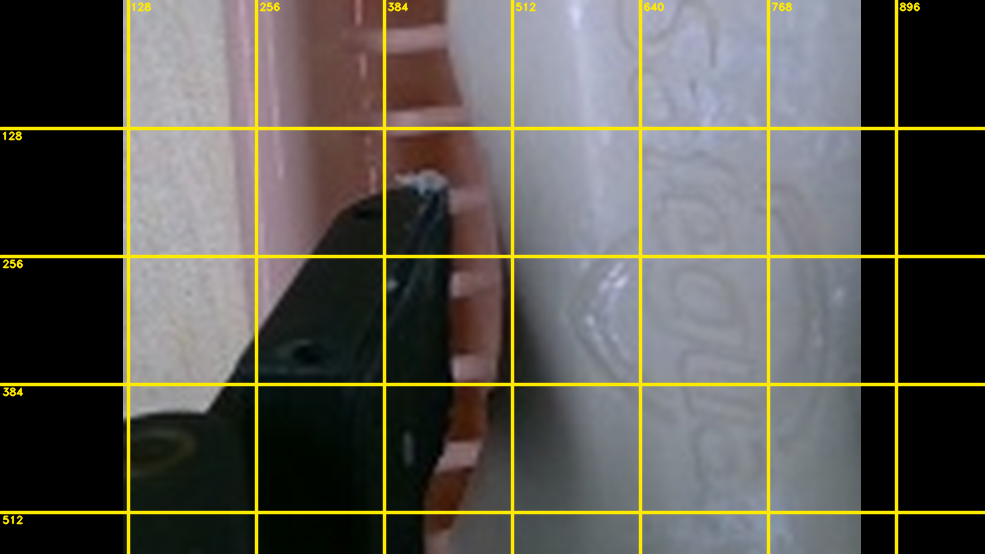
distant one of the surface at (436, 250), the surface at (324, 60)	The surface at (324, 60).
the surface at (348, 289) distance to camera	7.9 cm.
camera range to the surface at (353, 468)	6.8 cm.
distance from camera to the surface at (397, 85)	11.2 cm.
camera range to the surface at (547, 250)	8.0 cm.
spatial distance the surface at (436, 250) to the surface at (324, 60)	3.4 cm.
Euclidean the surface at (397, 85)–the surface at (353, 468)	5.5 cm.
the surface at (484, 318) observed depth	9.6 cm.
